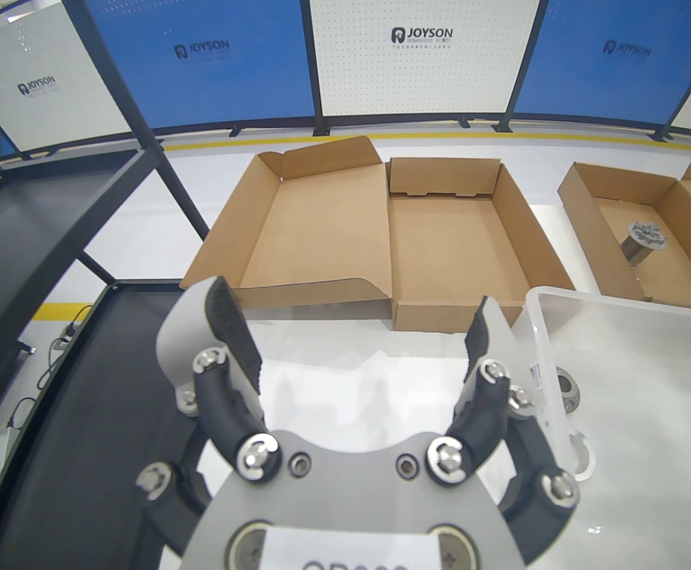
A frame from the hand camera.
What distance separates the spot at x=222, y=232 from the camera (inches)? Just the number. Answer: 14.0
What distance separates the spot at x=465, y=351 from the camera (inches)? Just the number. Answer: 12.3
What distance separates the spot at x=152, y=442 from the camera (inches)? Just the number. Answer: 16.8
